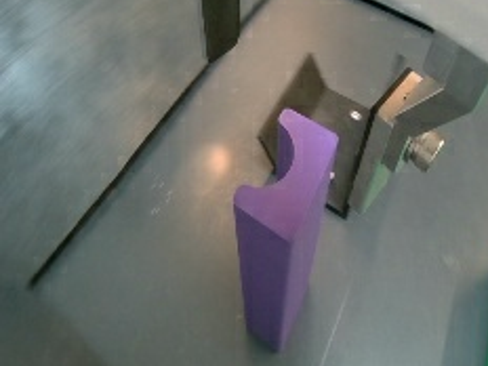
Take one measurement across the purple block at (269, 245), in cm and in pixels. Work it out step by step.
Physical size: about 15.3 cm
Opposite edges: (252, 332), (297, 114)
Size in pixels = sqrt((297 - 252)^2 + (332 - 114)^2) = 223 px
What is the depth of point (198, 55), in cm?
42.4
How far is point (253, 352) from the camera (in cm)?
27.8
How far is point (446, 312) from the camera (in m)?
0.292
